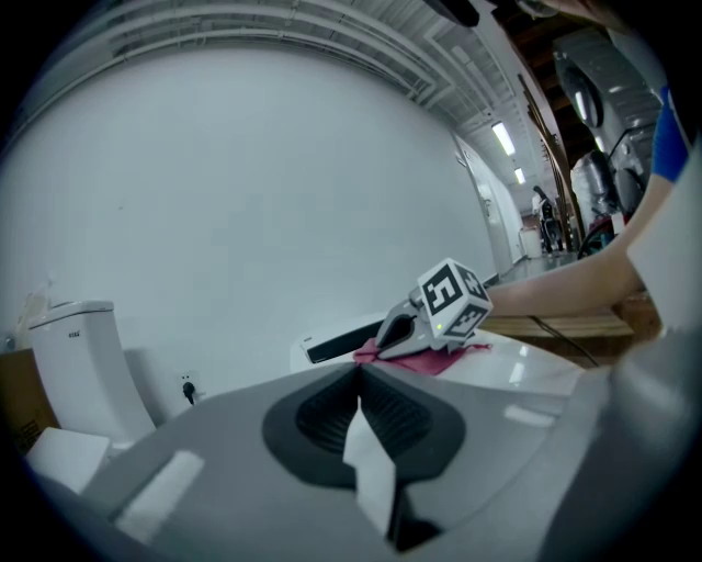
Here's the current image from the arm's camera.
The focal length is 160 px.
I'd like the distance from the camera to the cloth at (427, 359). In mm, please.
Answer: 228 millimeters.
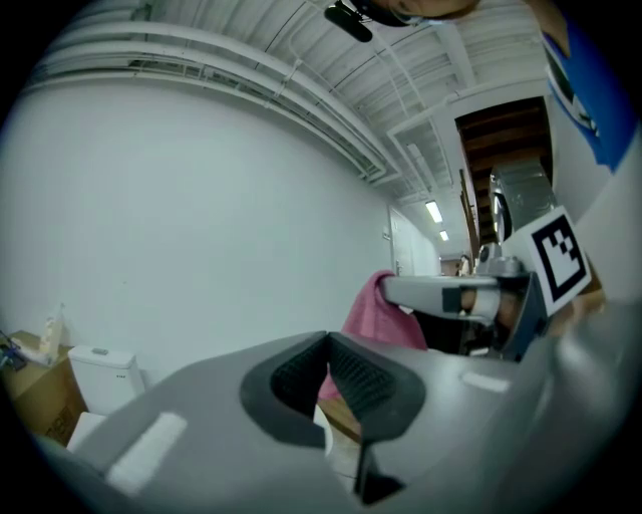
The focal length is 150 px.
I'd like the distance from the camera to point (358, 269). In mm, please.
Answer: 1692 millimeters.
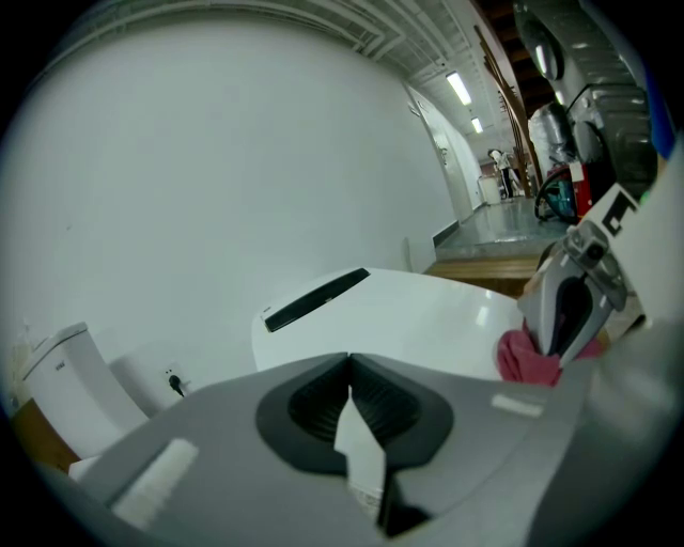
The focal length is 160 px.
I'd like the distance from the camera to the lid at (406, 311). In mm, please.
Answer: 269 millimeters.
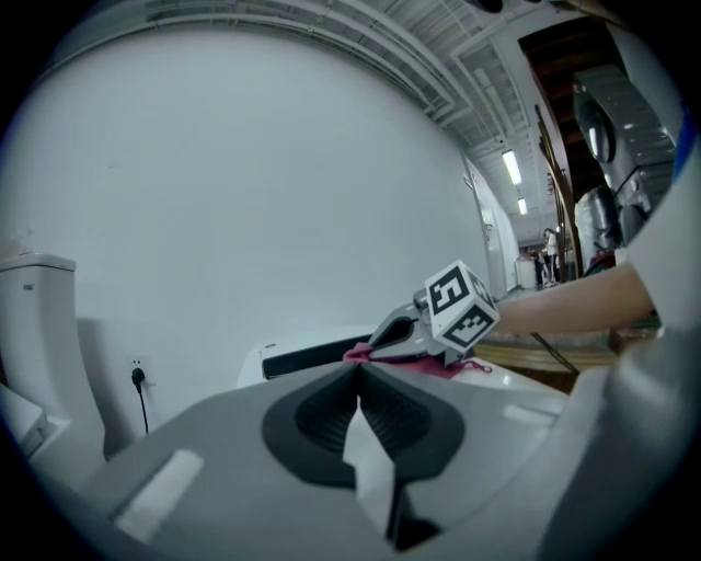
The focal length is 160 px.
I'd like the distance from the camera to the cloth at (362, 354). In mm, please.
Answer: 253 millimeters.
